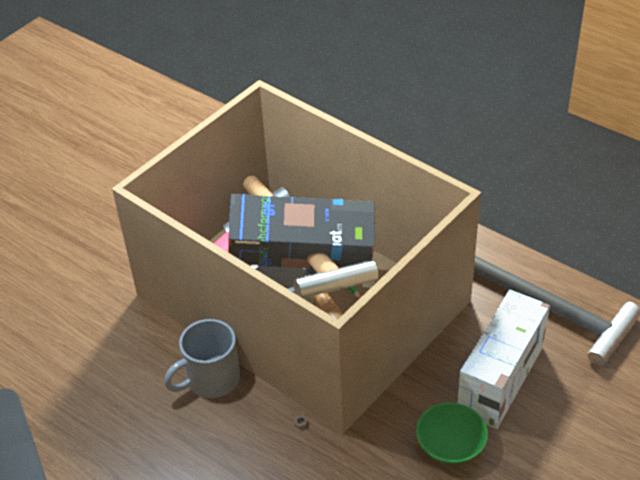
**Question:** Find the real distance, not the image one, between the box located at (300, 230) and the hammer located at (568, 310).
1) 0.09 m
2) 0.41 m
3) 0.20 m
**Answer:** 2

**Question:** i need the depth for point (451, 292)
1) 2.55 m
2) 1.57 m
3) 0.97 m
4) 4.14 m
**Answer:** 2

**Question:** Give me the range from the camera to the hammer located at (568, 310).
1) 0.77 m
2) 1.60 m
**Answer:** 2

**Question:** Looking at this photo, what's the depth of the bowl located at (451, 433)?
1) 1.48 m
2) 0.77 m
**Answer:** 1

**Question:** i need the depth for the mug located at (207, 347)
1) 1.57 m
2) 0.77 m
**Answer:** 1

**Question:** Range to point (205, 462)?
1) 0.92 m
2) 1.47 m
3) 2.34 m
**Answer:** 2

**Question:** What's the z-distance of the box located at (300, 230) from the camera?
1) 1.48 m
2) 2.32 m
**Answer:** 1

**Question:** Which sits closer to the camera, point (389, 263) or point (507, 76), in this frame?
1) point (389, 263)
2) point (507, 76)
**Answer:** 1

